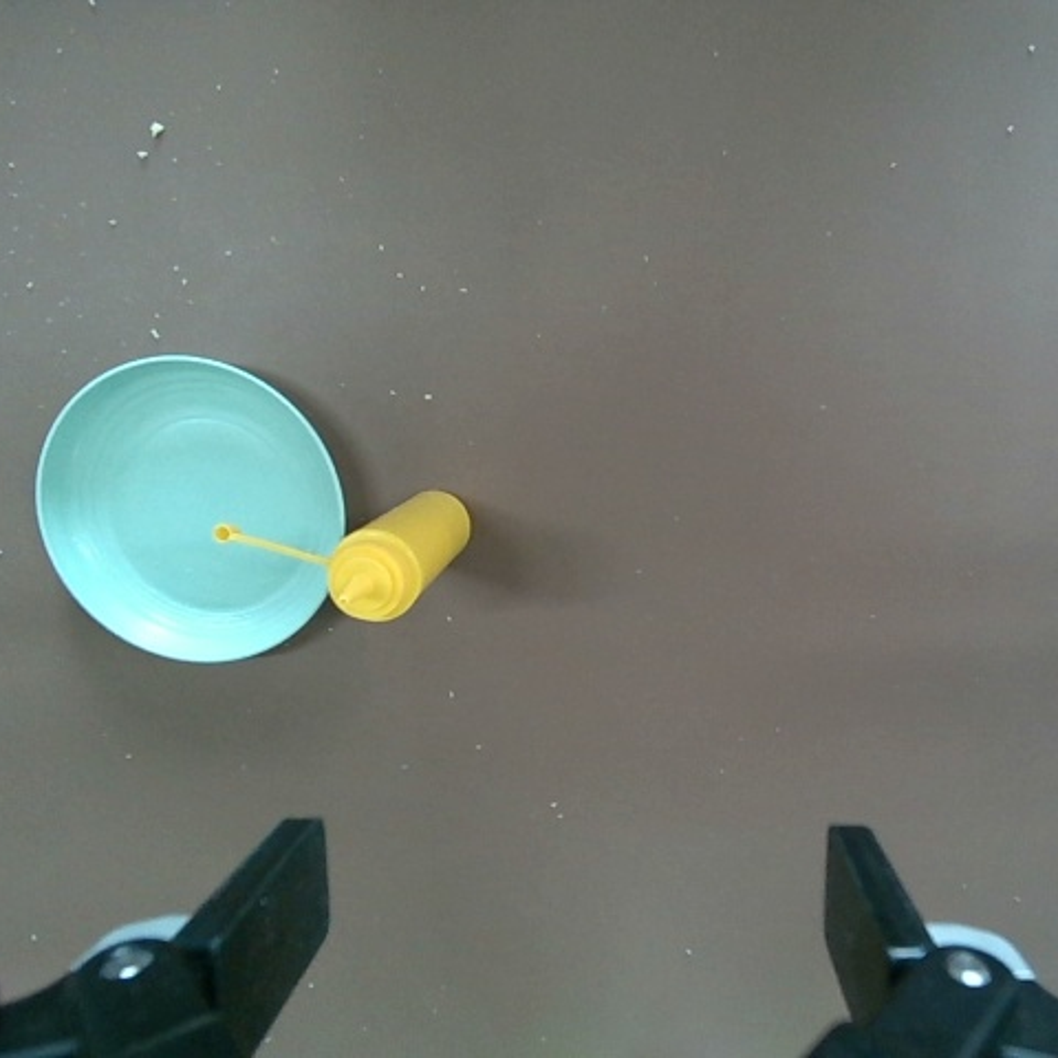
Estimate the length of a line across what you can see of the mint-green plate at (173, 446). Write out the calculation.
Real span ≈ 19.5 cm
Edges: (149, 649), (227, 367)
Span in the image = √((227 - 149)² + (649 - 367)²) = 293 px
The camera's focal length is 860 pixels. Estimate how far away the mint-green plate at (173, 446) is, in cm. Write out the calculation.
Distance from the camera = focal length · real span / span in the image = 860 · 19.5 / 293 = 57.2 cm
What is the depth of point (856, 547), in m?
0.562
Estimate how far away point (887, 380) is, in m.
0.542
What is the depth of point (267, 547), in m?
0.557
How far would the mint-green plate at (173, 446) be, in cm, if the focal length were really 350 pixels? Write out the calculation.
Distance from the camera = focal length · real span / span in the image = 350 · 19.5 / 293 = 23.3 cm
